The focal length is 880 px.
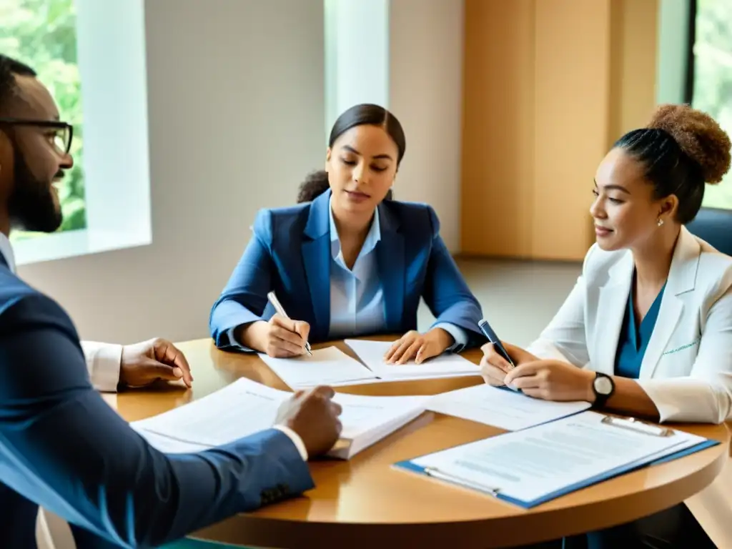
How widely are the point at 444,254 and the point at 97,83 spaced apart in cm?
192

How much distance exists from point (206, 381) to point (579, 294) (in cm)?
94

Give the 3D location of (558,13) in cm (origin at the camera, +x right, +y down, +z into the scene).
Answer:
(136, -184, 621)

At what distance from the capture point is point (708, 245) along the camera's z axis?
2.05 m

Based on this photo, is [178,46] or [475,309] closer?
[475,309]

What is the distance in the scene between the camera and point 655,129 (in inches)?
79.4

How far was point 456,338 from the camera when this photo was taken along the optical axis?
2145 millimetres

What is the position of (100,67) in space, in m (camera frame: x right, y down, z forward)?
(-1.11, -0.87, 3.68)

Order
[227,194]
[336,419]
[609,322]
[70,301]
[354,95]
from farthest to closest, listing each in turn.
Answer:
[354,95]
[227,194]
[70,301]
[609,322]
[336,419]

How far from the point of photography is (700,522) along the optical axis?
1688mm

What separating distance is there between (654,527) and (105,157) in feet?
9.07

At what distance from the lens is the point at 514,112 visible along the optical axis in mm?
6496

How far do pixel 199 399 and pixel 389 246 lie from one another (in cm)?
92

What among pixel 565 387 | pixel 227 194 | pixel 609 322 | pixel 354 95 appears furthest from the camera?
pixel 354 95

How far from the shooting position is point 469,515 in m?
1.17

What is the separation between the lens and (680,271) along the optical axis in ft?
6.47

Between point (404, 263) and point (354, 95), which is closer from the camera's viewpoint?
point (404, 263)

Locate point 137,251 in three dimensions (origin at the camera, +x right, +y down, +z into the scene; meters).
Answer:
(-0.97, -0.10, 3.73)

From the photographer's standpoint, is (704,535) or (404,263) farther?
(404,263)

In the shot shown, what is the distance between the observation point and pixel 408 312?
8.04 ft

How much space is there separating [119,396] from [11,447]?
28.8 inches

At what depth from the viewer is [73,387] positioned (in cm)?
102

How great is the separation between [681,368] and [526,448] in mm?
659
